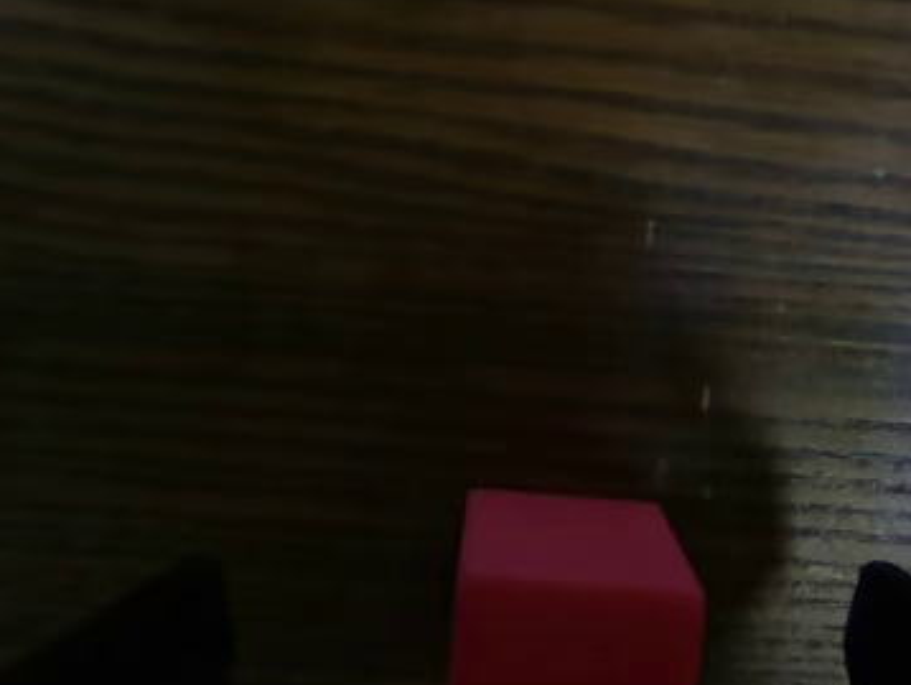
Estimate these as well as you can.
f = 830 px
Q1. How far is the red cube near <573, 660> from the end of the gripper fingers?
A1. 1.2 centimeters

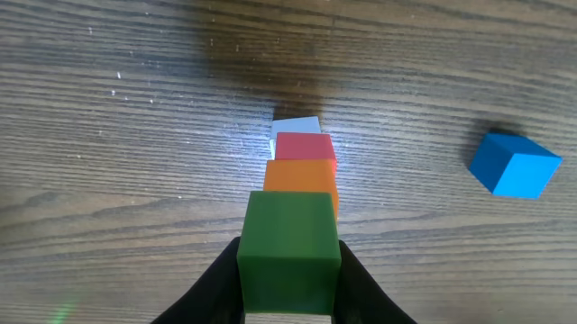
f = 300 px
Q2. How far is the green cube near <288, 243> from the end of the gripper fingers?
A) 2.1 centimeters B) 1.1 centimeters
A2. A) 2.1 centimeters

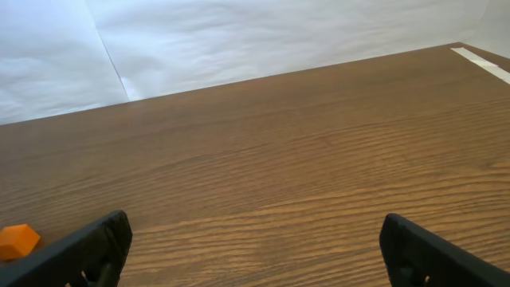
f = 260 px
Q3. How far is the orange cube near <17, 241> from the end of the gripper fingers?
A) 33.5 centimeters B) 58.2 centimeters
A3. A) 33.5 centimeters

